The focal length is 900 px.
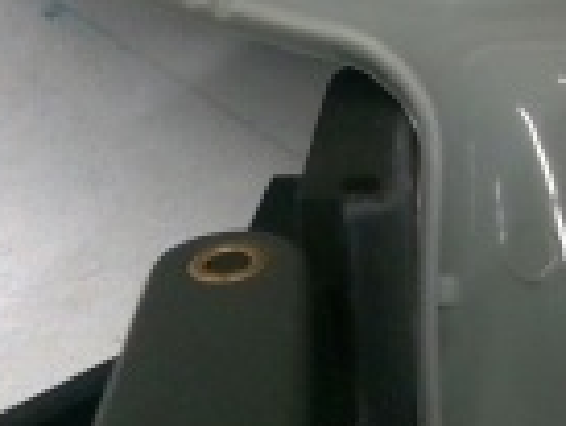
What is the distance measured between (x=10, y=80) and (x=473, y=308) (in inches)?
2.73

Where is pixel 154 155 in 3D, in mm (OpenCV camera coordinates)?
(-15, -7, 117)

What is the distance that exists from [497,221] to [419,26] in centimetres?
2.9

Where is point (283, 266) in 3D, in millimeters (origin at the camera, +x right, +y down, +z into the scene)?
(0, 4, 71)

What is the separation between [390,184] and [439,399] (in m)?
0.02

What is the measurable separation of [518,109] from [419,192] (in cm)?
1.4

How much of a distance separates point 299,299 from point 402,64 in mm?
30

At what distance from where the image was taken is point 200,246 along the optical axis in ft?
0.25

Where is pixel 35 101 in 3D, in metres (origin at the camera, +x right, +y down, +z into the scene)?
(-0.029, -0.014, 0.119)

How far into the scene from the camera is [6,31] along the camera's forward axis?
0.399 ft

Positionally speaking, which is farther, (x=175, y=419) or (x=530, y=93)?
(x=530, y=93)

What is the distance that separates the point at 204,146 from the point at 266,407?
0.06 m

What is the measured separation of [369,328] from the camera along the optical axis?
0.240ft

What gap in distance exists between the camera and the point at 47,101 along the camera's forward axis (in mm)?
119

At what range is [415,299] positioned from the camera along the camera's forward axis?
0.250 ft

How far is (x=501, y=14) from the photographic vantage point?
4.07 inches

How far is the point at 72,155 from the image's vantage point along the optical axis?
11.8cm

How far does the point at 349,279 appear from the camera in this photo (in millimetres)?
72

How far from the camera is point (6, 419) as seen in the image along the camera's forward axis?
0.226 feet
